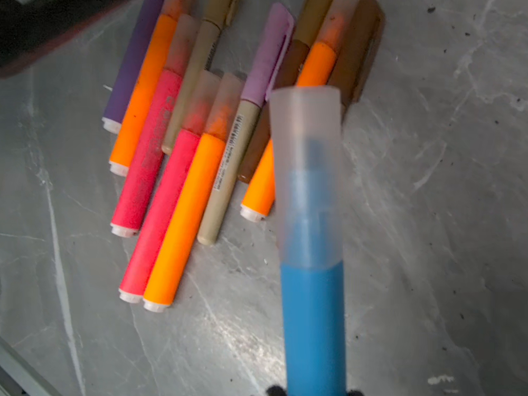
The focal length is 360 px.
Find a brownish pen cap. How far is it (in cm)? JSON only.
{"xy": [361, 43], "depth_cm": 19.1}
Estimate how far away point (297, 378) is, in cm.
8.0
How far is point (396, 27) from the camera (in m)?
0.20
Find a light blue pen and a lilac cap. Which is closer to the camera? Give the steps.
Light blue pen: at (322, 320), depth ≈ 8.0 cm
Lilac cap: at (276, 36), depth ≈ 20.6 cm
Depths: 8.0 < 20.6
Answer: light blue pen
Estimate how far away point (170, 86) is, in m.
0.22
